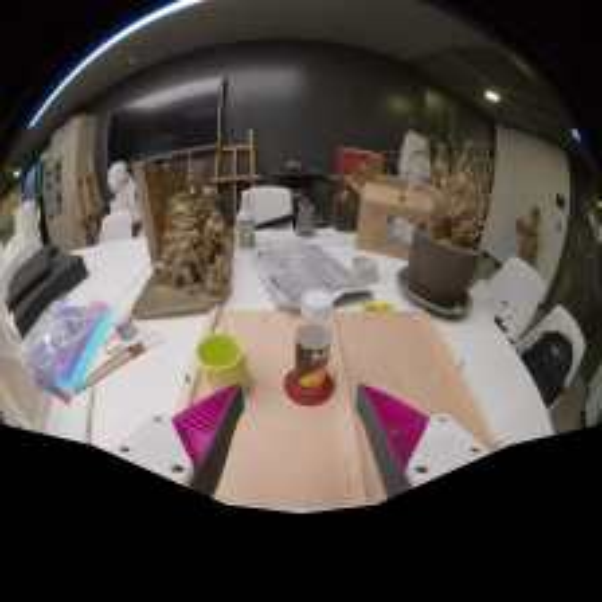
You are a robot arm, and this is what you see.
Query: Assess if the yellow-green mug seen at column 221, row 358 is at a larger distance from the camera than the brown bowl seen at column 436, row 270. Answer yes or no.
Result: No
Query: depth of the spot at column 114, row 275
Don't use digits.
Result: Seventy centimetres
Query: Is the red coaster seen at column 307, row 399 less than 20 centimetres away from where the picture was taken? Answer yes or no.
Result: No
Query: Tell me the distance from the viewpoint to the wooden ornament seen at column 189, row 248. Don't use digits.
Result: Fifty-two centimetres
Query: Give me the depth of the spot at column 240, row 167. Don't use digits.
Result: Two hundred ten centimetres
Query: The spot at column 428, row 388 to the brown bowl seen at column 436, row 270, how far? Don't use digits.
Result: Thirty-one centimetres
